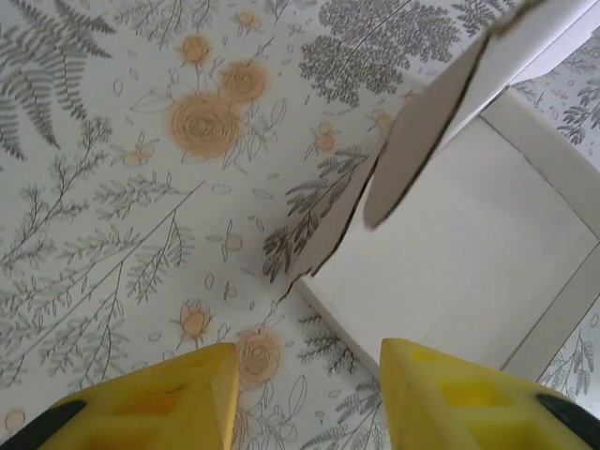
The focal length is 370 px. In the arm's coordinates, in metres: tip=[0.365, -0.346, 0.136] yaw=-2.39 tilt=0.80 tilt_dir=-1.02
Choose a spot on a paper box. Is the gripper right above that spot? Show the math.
Paper box: at (475, 269)
Spot straight below the gripper: (268, 353)
Error right in the picture ≈ 0.136 m
Error up in the picture ≈ 0.049 m
Picture right, in the arm's axes = (cos(yaw), sin(yaw)) = (cos(-2.39), sin(-2.39)) = (-0.731, -0.683)
Picture up, in the arm's axes = (-sin(yaw), cos(yaw)) = (0.683, -0.731)
Move = error right × picture right + error up × picture up = 0.136 × (-0.731, -0.683) + 0.049 × (0.683, -0.731) = (-0.066, -0.129) m
New position = tip + move = (0.365, -0.346) + (-0.066, -0.129) = (0.299, -0.475) m
Length of the move = √((-0.066)² + (-0.129)²) = 0.145 m
Lined up (within 0.02 m)? 0.145 ≥ 0.02, so no
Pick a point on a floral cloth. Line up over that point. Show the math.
Floral cloth: at (184, 138)
Spot straight below the gripper: (268, 353)
Error right in the picture ≈ -0.055 m
Error up in the picture ≈ 0.126 m
Picture right, in the arm's axes = (cos(yaw), sin(yaw)) = (cos(-2.39), sin(-2.39)) = (-0.731, -0.683)
Picture up, in the arm's axes = (-sin(yaw), cos(yaw)) = (0.683, -0.731)
Move = error right × picture right + error up × picture up = -0.055 × (-0.731, -0.683) + 0.126 × (0.683, -0.731) = (0.126, -0.055) m
New position = tip + move = (0.365, -0.346) + (0.126, -0.055) = (0.491, -0.401) m
Length of the move = √(0.126² + (-0.055)²) = 0.137 m
Lined up already (within 0.02 m)? 0.137 ≥ 0.02, so no
